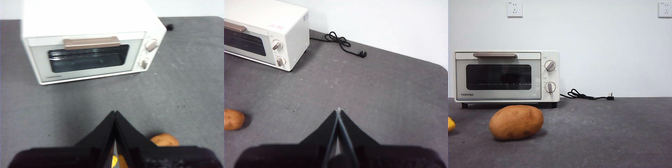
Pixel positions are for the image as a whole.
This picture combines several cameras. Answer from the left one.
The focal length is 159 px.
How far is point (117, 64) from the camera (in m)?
0.509
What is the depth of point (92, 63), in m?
0.477
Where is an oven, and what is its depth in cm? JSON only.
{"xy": [90, 42], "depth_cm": 37.6}
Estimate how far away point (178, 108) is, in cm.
53.6
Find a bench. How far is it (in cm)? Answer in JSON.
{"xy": [182, 87], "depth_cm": 59.5}
